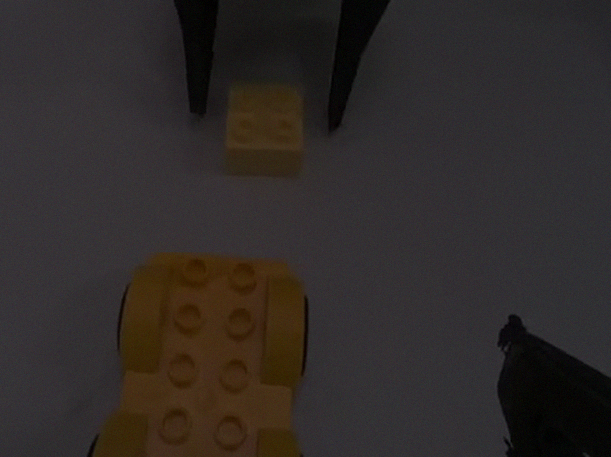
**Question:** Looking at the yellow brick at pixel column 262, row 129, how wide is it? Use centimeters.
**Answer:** 3.2 cm

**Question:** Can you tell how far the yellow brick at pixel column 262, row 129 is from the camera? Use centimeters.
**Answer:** 22.7 cm

